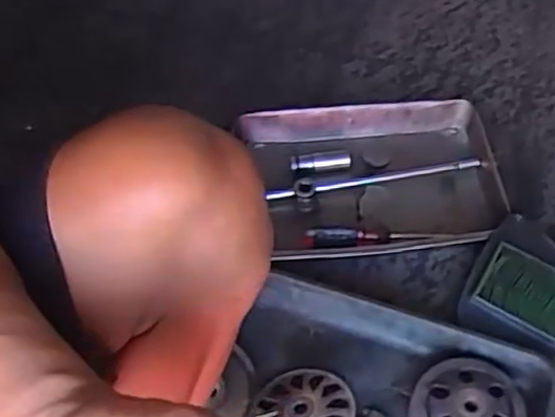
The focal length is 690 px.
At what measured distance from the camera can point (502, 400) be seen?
2.161ft

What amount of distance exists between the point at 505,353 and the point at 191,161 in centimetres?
46.5

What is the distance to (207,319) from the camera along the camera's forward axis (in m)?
0.407

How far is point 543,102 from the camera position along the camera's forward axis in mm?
979

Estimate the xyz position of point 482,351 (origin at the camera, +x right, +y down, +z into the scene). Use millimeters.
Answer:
(218, 152, 707)

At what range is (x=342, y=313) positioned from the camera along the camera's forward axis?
29.75 inches

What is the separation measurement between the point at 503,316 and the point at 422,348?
95 millimetres

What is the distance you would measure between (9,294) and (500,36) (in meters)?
0.946

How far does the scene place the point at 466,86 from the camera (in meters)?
1.015

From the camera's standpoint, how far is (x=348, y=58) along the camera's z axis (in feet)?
3.474

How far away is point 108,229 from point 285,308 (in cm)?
42.0

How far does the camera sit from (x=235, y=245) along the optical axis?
1.300 ft

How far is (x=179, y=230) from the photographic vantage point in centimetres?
37.7

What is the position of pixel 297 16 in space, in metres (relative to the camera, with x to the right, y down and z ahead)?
(0.037, -0.314, 1.140)

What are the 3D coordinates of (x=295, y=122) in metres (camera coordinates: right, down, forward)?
(0.028, -0.117, 0.945)

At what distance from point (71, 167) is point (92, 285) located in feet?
0.205

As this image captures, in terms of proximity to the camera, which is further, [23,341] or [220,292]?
[220,292]

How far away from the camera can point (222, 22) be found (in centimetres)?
115.2

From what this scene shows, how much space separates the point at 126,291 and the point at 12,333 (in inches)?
3.07
